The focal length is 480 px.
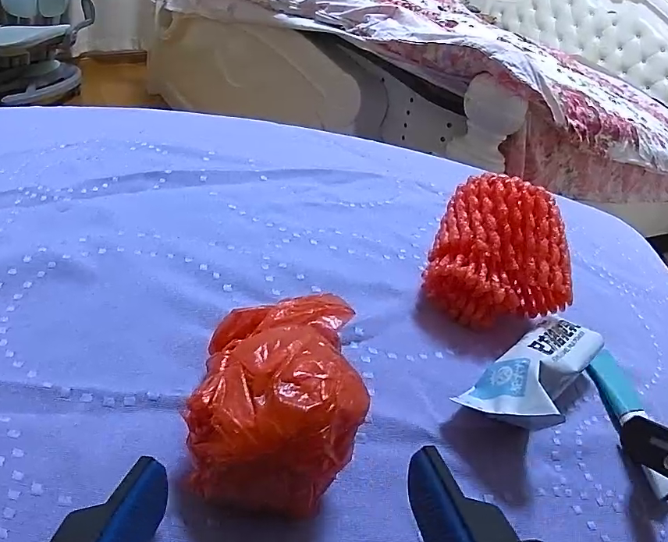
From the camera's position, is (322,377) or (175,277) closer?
(322,377)

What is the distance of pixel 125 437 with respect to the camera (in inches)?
5.21

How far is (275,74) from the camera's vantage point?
113.0cm

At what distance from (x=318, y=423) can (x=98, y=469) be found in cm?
7.0

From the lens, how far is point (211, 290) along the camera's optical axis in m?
0.197

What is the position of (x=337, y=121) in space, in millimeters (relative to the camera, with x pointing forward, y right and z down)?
(939, 12, -304)

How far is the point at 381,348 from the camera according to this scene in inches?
7.62

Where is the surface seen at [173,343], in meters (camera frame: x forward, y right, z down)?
(0.168, -0.059, 0.026)

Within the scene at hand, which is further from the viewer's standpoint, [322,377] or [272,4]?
[272,4]

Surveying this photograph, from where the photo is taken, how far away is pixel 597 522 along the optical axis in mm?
146

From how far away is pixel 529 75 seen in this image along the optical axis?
0.582m

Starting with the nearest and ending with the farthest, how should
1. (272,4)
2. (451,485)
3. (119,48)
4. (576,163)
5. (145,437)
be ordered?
(451,485)
(145,437)
(576,163)
(272,4)
(119,48)

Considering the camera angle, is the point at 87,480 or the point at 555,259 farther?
the point at 555,259

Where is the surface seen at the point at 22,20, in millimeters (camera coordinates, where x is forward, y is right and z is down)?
(1739, -1441, -1303)

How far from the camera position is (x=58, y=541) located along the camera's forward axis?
66 mm

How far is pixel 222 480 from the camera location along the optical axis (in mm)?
113

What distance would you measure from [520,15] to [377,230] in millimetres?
2908

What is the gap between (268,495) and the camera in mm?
117

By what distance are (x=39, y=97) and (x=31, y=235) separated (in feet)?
6.637

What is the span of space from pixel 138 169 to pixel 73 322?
13.3 centimetres

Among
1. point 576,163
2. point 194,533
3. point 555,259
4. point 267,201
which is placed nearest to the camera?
point 194,533

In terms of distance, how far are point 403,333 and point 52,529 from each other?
0.510 ft
